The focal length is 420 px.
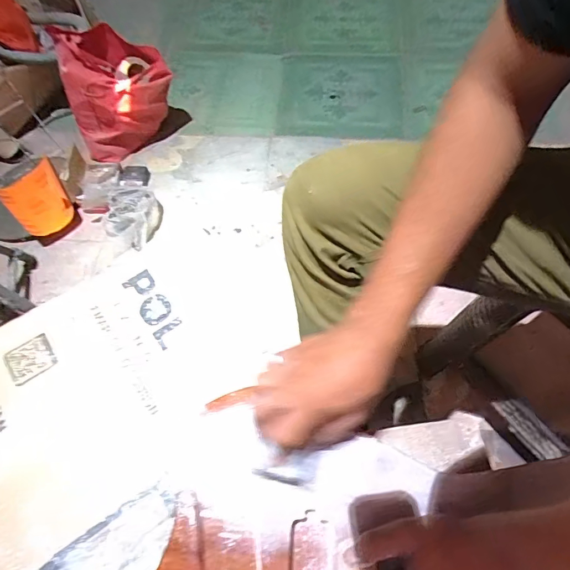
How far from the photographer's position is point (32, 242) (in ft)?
3.582

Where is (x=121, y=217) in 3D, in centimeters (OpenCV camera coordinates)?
(-38.7, -16.0, 100.4)

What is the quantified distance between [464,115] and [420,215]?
0.079m

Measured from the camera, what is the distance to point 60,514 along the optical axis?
433 mm

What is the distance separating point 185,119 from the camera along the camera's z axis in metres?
1.314

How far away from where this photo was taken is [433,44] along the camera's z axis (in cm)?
144.0

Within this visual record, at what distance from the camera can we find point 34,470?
0.455 metres

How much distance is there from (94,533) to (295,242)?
36.2 centimetres

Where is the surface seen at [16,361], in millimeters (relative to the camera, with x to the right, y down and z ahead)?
(-318, 91, 503)

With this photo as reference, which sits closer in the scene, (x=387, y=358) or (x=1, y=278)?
(x=387, y=358)

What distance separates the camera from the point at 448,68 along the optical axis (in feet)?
4.445

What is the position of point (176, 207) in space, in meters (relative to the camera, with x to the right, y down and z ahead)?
(-0.295, -0.212, 1.158)

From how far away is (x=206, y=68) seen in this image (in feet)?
4.668

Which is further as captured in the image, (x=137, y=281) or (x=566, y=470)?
(x=137, y=281)

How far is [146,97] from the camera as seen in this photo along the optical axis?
43.12 inches

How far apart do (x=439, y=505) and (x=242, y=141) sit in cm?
109.7

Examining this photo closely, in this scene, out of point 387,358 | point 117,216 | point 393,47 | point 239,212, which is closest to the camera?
point 387,358

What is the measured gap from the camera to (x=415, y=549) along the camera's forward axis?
35.3 centimetres

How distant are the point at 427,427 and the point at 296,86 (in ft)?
3.864

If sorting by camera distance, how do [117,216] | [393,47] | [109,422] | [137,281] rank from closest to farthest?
[109,422] → [137,281] → [117,216] → [393,47]

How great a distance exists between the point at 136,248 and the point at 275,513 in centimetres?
80.3

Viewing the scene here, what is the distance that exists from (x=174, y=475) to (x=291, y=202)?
1.035ft

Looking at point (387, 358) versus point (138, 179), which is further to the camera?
point (138, 179)
